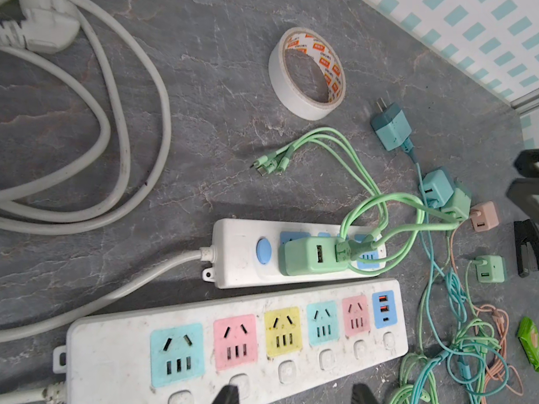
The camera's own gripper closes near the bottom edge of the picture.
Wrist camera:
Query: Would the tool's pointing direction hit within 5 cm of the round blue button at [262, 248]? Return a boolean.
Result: True
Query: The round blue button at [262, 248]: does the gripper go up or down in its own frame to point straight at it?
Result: Down
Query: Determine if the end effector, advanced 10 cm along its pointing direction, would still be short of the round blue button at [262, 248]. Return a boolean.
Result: True
